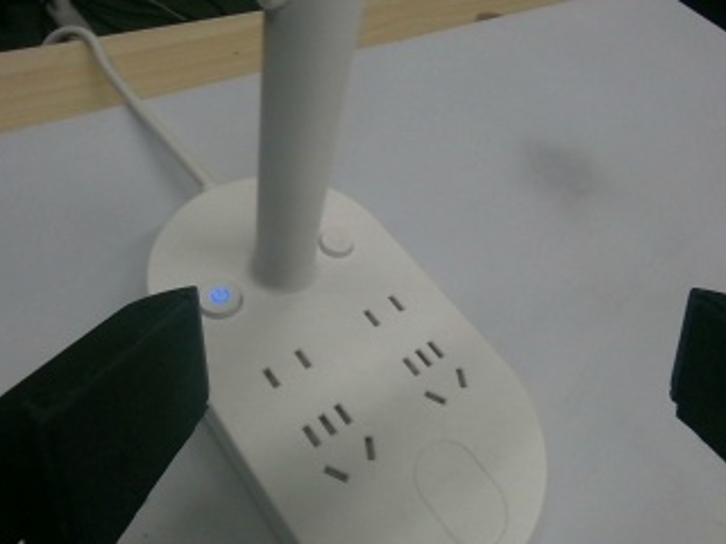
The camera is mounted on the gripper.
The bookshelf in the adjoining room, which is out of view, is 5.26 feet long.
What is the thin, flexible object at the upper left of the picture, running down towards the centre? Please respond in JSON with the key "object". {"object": "white power cord"}
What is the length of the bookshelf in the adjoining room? The bookshelf in the adjoining room is 5.26 feet long.
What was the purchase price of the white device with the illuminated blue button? Cannot be determined from the photo
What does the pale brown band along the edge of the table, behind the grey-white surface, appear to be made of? Wood
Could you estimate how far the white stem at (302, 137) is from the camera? 133 millimetres.
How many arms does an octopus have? An octopus has eight arms.
